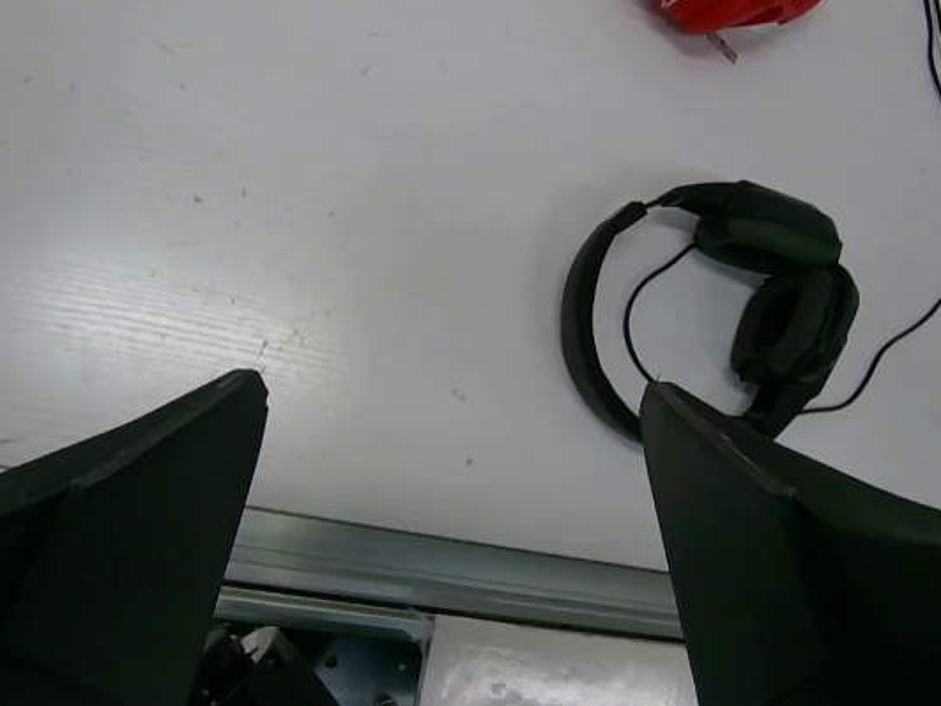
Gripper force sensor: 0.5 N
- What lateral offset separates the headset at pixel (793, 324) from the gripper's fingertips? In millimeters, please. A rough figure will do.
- The lateral shift required before the jaws line up with the headset at pixel (793, 324) is 201 mm to the right.
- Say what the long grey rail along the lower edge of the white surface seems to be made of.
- Metal
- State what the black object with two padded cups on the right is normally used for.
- Listening to audio
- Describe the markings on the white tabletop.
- The white surface has small dark specks and scuffs scattered over it.
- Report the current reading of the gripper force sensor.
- The gripper force sensor reads 0.5 N.
